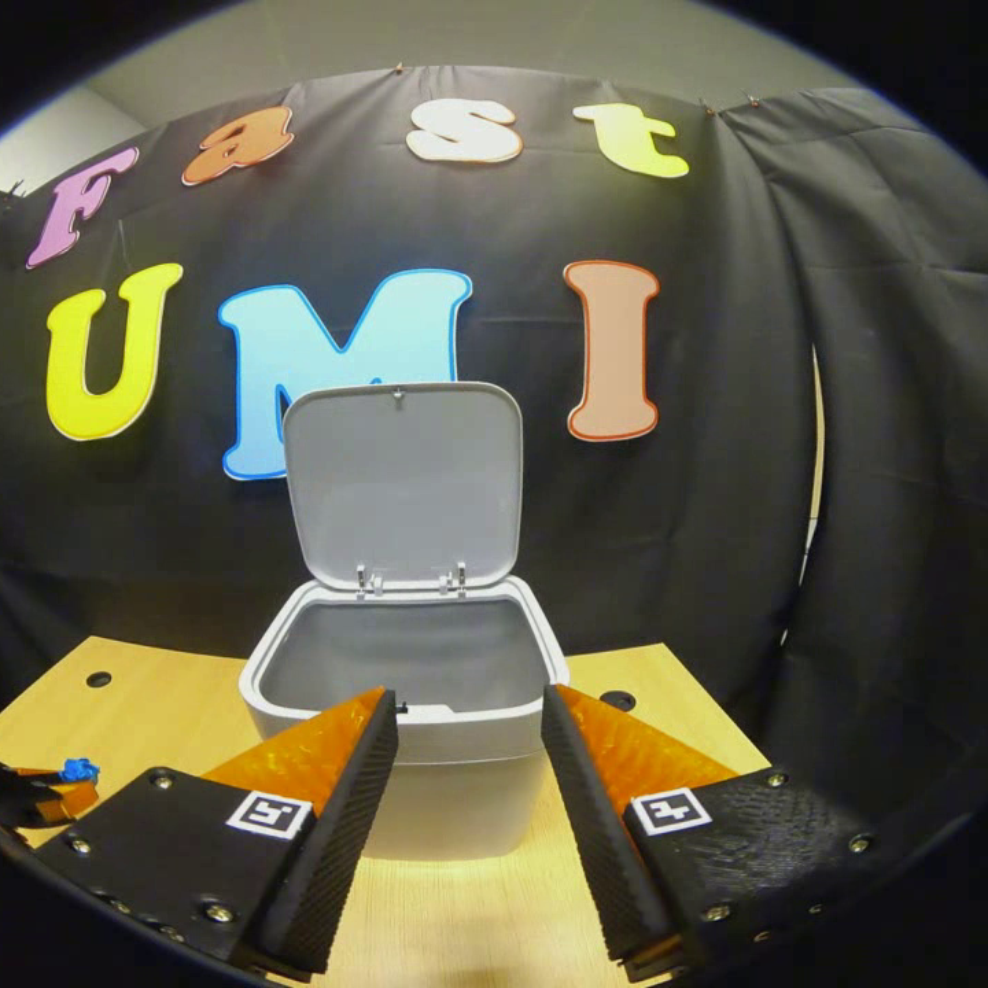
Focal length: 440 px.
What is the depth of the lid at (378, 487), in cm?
36.8
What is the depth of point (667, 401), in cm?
59.7
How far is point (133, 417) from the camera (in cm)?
50.1
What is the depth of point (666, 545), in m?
0.661
